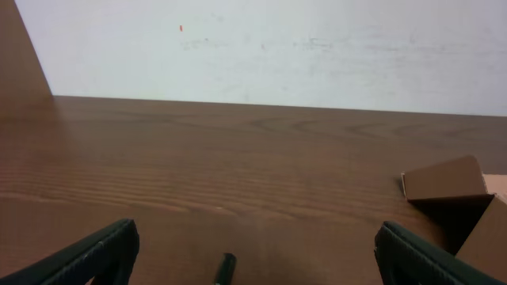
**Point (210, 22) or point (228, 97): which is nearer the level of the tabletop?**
Point (228, 97)

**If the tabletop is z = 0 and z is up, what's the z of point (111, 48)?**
121 mm

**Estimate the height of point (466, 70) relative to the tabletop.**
110 mm

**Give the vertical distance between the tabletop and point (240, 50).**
128 mm

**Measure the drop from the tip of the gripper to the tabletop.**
169 mm

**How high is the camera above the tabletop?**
248 mm

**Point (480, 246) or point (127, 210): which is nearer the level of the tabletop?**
Point (127, 210)

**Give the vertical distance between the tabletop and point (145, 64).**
90 mm

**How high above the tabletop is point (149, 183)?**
0 mm

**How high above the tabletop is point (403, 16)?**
204 mm

